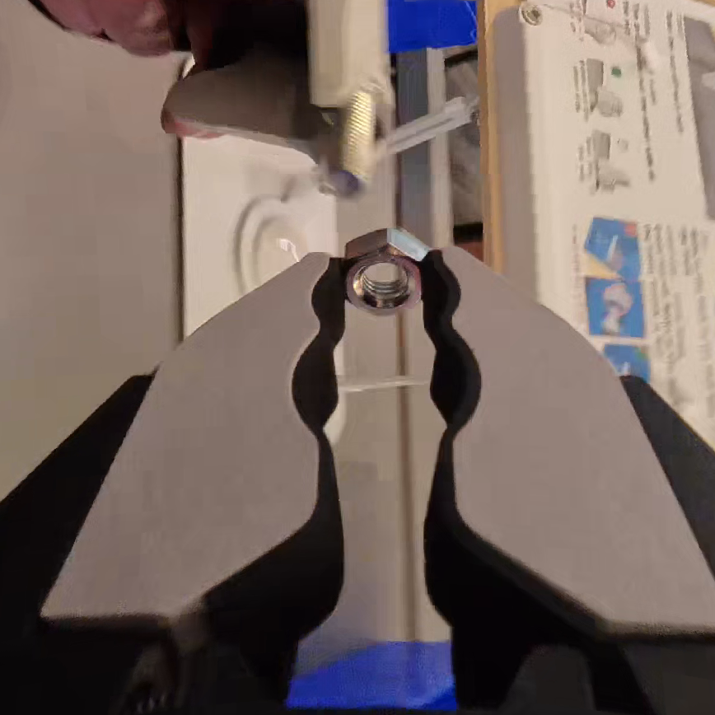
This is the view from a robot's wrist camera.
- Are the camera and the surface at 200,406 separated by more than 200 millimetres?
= no
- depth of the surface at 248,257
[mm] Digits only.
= 379
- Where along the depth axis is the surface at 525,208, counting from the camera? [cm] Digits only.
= 29.0
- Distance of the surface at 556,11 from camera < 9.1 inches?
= no
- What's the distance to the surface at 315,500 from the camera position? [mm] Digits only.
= 78
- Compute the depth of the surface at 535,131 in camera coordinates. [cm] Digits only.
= 29.0
